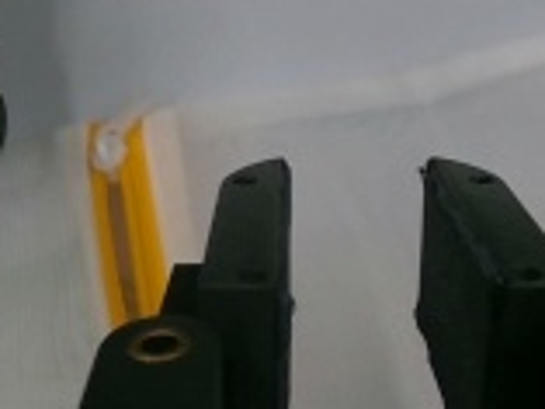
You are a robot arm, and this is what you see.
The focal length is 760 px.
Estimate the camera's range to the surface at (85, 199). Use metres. 0.18m.
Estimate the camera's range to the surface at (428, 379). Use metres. 0.15m.
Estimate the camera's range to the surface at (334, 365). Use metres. 0.15m.
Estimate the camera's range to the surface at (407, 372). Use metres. 0.15m.
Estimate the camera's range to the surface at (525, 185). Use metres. 0.17m.
